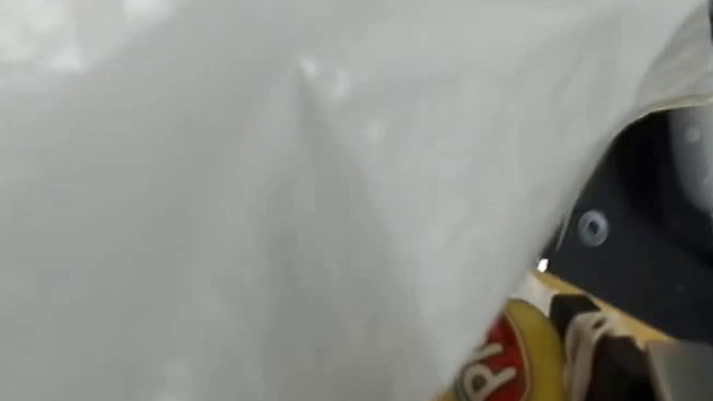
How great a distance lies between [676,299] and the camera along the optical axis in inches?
18.39

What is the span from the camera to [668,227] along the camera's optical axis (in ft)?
1.555

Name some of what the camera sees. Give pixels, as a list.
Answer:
- red label (503, 374)

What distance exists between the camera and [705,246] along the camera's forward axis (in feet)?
1.572

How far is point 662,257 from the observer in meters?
0.468

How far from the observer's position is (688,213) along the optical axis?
0.475m

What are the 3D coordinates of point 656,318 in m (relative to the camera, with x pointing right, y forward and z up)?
(0.165, 0.459, -0.066)

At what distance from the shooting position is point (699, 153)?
431 millimetres

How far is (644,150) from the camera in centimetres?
47.2

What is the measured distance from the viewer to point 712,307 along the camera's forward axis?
0.477 m
